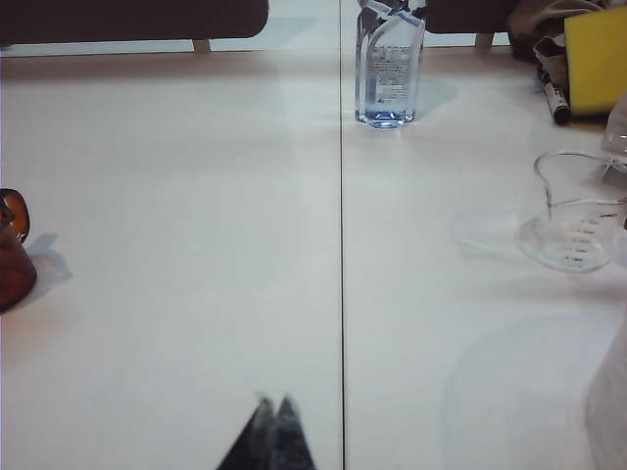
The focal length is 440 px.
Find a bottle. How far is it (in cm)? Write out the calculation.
Pixel: (390, 29)
Edges: (355, 61), (418, 65)
Size in the image = √((418 - 355)² + (65 - 61)²) = 63 px
True size ≈ 5.9 cm
Depth = focal length × true size / size in the image = 440 × 5.9 / 63 = 41.2 cm
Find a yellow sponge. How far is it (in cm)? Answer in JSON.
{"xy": [595, 34], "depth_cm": 43.0}
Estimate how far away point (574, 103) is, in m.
0.430
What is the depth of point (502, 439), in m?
0.200
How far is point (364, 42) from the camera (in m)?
0.409
